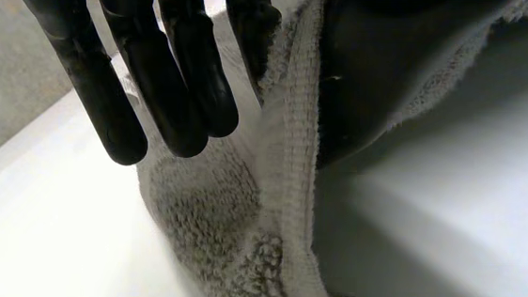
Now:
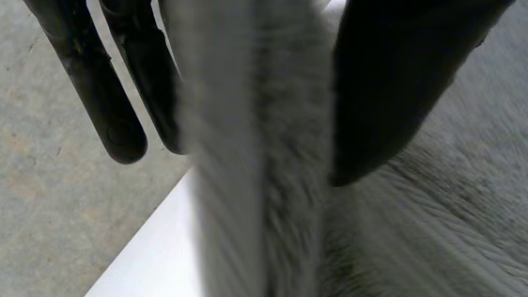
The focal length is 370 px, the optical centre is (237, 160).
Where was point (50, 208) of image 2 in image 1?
[28, 26]
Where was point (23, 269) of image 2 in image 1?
[1, 72]
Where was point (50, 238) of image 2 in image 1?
[26, 52]
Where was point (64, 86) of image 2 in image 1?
out of view
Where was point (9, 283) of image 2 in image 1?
out of view
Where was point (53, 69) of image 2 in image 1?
out of view
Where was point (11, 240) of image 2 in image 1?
out of view
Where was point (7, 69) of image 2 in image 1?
out of view
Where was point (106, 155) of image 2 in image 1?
out of view
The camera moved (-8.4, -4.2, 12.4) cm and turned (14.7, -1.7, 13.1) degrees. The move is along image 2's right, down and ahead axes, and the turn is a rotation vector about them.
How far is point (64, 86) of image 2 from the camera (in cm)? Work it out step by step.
In image 1: out of view, so can't triangulate
Depth by eye ≈ 47.0 cm
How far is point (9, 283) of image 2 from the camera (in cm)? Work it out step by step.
In image 1: out of view, so can't triangulate
Depth by eye ≈ 45.6 cm
